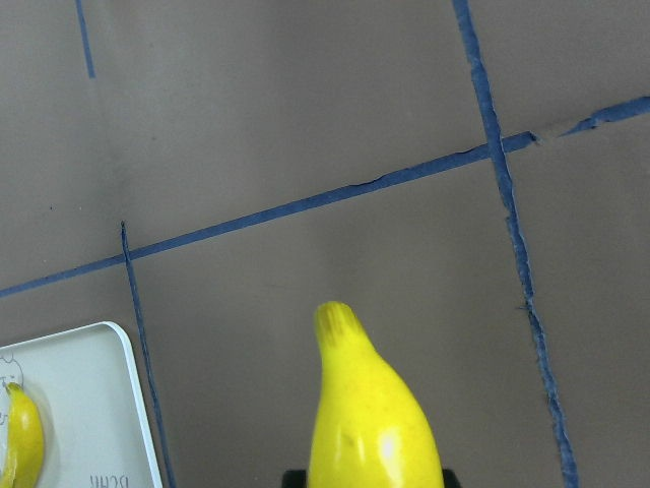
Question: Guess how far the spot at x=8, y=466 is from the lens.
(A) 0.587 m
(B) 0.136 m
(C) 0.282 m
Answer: A

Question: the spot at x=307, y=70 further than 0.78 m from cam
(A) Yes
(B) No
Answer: B

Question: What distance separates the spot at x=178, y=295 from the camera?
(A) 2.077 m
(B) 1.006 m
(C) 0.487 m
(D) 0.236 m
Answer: C

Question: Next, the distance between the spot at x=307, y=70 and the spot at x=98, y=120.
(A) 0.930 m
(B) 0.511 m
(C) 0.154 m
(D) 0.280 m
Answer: D

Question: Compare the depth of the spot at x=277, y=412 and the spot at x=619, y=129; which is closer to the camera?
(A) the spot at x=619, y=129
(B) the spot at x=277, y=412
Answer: A

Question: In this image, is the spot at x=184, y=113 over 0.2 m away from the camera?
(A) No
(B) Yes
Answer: B

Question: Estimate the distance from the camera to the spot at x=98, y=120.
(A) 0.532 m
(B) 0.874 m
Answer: A

